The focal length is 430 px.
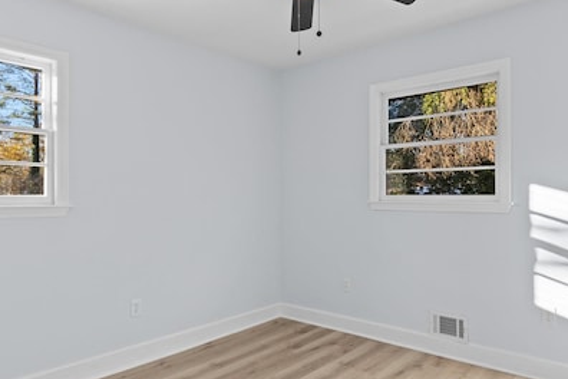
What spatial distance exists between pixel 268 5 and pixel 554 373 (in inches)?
128

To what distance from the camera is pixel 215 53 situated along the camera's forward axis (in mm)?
4094

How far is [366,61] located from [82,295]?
9.92 feet

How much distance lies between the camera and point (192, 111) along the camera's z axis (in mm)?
3879

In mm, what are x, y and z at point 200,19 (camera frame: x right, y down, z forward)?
(-627, -1295, 3370)

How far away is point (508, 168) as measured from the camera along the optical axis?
119 inches

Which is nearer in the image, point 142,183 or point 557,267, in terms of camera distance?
point 557,267

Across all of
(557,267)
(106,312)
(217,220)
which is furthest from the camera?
(217,220)

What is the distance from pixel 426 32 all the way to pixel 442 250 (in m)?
1.81

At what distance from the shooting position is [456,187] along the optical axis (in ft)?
11.1

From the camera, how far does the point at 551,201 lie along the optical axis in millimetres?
2798

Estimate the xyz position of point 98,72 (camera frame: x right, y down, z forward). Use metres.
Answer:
(-1.35, -0.85, 3.29)

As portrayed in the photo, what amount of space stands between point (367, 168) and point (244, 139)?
1273 mm

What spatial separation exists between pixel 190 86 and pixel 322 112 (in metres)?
1.28

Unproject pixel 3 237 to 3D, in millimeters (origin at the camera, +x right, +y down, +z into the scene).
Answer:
(-1743, 305, 2832)

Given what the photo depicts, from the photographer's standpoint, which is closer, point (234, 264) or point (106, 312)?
point (106, 312)

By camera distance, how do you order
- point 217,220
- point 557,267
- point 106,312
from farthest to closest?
point 217,220 → point 106,312 → point 557,267

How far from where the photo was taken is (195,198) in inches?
153

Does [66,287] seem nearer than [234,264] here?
Yes

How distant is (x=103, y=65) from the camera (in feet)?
10.9

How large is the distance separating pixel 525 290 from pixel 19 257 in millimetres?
3438

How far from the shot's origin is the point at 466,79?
3.30 meters

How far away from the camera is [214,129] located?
405 centimetres
